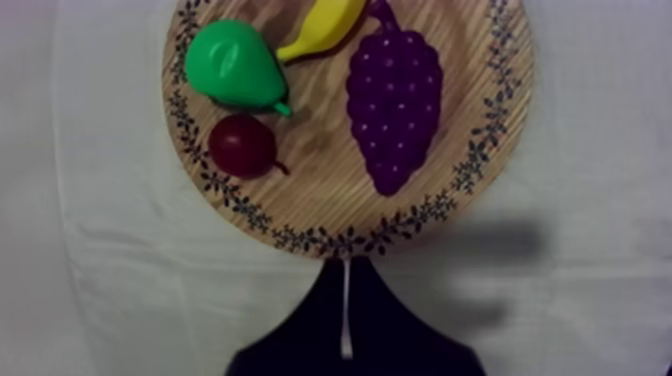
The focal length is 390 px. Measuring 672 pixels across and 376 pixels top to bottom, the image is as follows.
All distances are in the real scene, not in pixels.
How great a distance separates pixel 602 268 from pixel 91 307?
601mm

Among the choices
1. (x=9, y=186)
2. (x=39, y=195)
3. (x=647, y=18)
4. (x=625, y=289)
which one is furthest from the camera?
(x=39, y=195)

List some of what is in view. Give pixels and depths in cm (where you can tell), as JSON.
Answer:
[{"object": "shut wedge", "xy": [345, 271]}, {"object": "pear", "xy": [236, 66], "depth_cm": 26.9}, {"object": "grapes", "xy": [393, 99], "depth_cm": 24.7}, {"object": "red fruit", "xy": [242, 145], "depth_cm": 29.4}]

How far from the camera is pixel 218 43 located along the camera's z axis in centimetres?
26.4

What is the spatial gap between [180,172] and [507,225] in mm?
305

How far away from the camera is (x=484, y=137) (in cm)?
27.3

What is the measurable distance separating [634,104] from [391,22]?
210mm

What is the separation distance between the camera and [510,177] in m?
0.281

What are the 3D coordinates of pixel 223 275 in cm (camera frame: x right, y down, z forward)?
(-11.2, 8.4, 36.7)

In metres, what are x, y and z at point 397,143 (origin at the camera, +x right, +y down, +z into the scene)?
(0.042, -0.032, 0.259)

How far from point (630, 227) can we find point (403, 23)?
0.256 meters

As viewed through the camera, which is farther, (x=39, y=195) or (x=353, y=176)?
(x=39, y=195)

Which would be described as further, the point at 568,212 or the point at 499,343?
the point at 499,343

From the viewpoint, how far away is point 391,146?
0.262m

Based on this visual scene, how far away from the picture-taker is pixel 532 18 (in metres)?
0.255

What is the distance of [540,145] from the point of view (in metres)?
0.271

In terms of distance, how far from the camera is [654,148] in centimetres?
23.9

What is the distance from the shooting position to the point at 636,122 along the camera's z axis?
242mm
